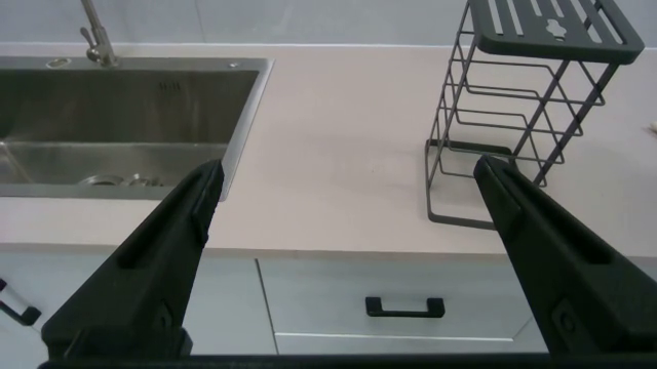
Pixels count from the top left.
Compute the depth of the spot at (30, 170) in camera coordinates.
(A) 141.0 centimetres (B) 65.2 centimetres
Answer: B
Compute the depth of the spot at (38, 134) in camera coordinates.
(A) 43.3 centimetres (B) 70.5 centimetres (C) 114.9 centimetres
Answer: B
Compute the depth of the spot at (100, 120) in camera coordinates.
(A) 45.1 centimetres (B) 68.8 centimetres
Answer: B
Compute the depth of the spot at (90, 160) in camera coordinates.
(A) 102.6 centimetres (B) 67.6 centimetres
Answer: B
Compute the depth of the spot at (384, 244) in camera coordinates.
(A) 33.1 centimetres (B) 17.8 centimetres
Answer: A
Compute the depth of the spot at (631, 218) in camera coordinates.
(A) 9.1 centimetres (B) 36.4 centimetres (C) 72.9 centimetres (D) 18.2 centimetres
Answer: B
